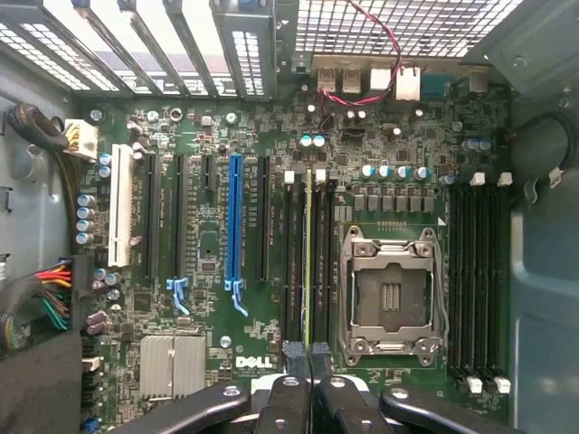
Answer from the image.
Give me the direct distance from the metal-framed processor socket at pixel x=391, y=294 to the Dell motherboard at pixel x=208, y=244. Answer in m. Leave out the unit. 0.139
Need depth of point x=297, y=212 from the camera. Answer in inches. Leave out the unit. 10.3
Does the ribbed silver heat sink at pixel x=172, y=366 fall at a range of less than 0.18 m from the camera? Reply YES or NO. NO
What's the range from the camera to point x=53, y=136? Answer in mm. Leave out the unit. 219
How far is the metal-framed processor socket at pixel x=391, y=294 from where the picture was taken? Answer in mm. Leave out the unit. 262
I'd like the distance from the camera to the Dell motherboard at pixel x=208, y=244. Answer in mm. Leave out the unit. 262
